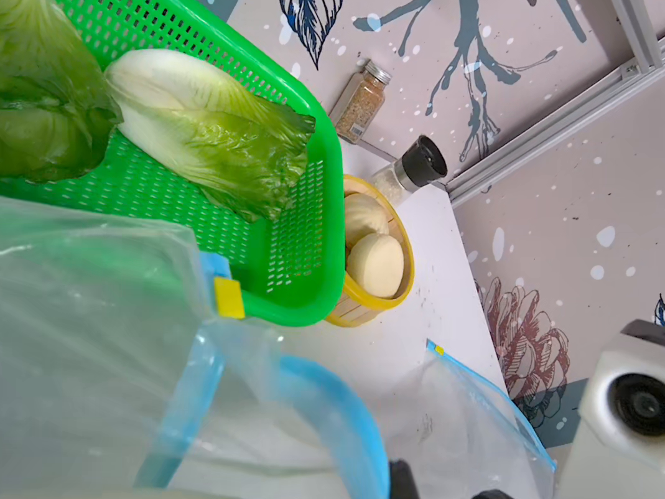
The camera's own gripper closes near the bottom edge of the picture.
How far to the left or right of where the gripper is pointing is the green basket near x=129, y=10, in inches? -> left 8.7 in
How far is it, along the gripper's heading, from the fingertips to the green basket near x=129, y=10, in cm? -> 35.7 cm
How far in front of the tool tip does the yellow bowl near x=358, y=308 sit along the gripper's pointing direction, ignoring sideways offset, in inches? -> 12.9 in
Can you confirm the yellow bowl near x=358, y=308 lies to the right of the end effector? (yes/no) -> no
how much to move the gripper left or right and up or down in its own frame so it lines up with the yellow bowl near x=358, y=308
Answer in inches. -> left 0.9 in, down 7.3 in
